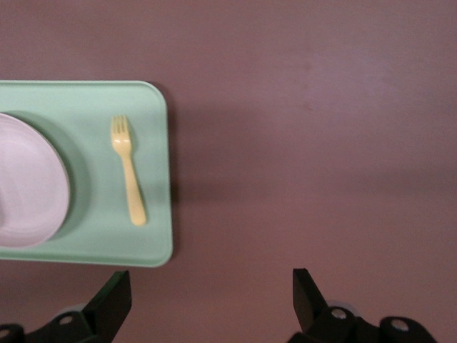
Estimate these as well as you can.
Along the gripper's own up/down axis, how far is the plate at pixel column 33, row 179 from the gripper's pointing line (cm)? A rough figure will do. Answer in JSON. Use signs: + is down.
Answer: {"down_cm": -2}
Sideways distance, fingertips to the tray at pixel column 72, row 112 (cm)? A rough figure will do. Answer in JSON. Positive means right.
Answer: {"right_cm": -20}
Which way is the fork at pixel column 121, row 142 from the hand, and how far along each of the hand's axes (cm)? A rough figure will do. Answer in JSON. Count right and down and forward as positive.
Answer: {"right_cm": -13, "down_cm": -8, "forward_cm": 22}
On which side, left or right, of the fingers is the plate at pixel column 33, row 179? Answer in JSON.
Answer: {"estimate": "left"}
